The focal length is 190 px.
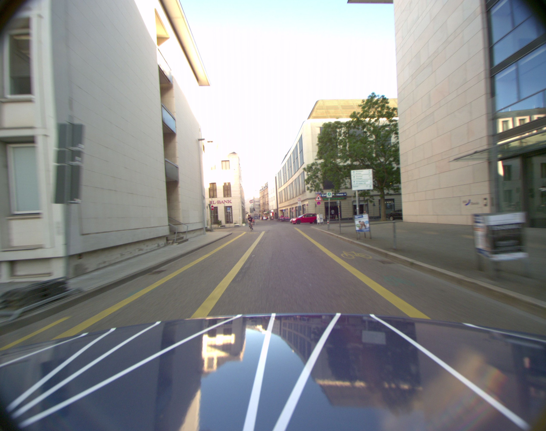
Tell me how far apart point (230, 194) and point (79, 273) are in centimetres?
3295

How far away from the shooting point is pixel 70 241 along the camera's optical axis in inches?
211

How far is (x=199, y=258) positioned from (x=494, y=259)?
9.00m

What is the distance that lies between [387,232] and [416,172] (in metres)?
6.62

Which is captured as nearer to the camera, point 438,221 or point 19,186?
point 19,186

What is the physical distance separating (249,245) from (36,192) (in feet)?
26.6

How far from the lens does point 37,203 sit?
534 centimetres

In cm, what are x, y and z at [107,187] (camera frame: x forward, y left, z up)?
(679, 591, 106)

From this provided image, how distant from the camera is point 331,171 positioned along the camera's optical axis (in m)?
23.8

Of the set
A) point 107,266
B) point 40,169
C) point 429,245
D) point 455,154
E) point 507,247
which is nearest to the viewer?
point 507,247

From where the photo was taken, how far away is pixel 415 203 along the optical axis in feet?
49.6

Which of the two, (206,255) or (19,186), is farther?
(206,255)

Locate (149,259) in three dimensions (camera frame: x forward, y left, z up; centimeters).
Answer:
(837, 546, -181)

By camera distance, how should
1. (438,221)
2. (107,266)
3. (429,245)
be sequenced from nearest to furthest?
1. (107,266)
2. (429,245)
3. (438,221)

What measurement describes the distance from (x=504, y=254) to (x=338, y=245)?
651 centimetres

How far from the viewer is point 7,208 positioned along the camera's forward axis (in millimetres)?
5253

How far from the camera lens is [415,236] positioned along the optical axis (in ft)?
32.4

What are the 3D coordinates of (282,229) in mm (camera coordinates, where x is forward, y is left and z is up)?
(21125, -908, -1254)

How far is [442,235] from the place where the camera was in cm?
928

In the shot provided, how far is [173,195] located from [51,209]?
887cm

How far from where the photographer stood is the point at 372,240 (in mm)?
9549

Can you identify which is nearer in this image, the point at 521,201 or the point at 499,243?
the point at 499,243

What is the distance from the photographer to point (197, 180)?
54.5 ft
